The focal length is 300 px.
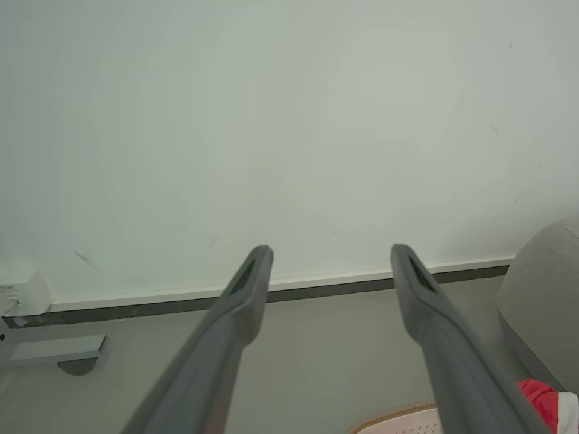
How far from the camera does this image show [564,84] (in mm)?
562

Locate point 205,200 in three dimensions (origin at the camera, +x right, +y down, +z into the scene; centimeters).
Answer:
(-16.9, -3.3, 62.7)

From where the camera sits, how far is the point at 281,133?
577 mm

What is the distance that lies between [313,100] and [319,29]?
113 millimetres

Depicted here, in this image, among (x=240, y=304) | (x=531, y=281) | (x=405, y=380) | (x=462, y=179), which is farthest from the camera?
(x=462, y=179)

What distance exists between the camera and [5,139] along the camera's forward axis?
545 millimetres

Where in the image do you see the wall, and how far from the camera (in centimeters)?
[300,120], 56.8 centimeters

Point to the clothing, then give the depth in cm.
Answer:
(547, 401), 33.1 cm

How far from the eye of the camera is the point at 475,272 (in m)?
0.796

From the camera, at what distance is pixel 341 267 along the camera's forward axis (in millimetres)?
748

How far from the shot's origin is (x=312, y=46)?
1.679ft

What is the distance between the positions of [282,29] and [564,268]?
616 millimetres

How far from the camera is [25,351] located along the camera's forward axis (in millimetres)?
582

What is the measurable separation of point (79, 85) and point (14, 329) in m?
0.571

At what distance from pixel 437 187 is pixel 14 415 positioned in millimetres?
967

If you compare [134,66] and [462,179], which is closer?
[134,66]

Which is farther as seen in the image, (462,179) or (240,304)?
(462,179)

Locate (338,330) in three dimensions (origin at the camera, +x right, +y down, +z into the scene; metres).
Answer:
(0.118, 0.274, 0.686)

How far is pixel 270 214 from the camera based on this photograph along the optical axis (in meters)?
0.655
